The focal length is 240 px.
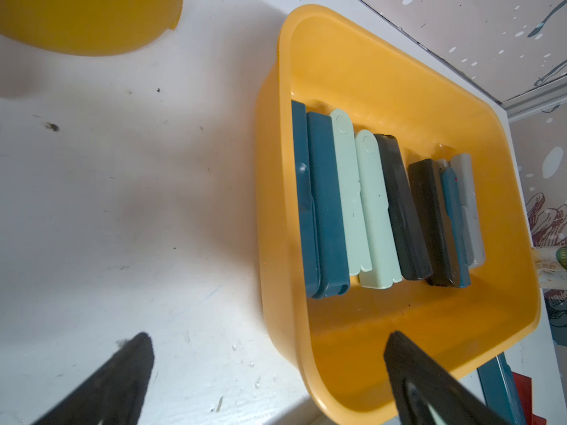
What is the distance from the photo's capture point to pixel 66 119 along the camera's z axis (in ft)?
0.439

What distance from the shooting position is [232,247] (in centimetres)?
17.9

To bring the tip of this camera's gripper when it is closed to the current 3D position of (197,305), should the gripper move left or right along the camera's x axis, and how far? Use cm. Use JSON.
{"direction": "left", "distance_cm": 5.2}

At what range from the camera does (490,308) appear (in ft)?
0.990

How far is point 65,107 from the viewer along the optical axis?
0.441 feet

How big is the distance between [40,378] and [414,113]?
1.251 feet

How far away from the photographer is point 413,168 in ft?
1.022

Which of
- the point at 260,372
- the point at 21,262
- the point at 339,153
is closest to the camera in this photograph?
the point at 21,262

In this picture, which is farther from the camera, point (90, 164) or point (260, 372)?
point (260, 372)

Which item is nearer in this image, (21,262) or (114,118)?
(21,262)

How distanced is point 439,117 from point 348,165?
0.596ft

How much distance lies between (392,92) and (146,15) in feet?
0.743

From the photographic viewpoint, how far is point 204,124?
0.181 meters

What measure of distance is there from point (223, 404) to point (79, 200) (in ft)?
0.499

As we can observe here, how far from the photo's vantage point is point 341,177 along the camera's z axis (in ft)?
0.687

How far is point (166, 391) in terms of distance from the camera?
143mm

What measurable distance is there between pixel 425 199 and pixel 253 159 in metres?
0.221

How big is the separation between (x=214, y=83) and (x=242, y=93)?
2.5cm

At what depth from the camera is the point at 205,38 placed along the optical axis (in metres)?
0.193

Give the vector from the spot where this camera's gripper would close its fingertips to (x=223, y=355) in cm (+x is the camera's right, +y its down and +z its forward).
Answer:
(-3.6, 4.4, 6.8)

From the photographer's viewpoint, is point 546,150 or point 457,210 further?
point 546,150

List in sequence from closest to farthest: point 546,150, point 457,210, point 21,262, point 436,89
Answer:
1. point 21,262
2. point 436,89
3. point 457,210
4. point 546,150

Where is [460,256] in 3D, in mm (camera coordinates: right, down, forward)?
(214, 50, 306)

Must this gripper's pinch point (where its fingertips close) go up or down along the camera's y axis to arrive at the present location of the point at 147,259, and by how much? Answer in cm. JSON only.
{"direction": "up", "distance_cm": 2.1}

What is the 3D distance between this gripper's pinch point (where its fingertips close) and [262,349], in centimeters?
9.7

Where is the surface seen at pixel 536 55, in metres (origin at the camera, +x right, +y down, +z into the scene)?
(0.499, -0.292, 0.500)

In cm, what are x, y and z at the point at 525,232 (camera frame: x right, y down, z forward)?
(29.0, 2.2, 30.8)
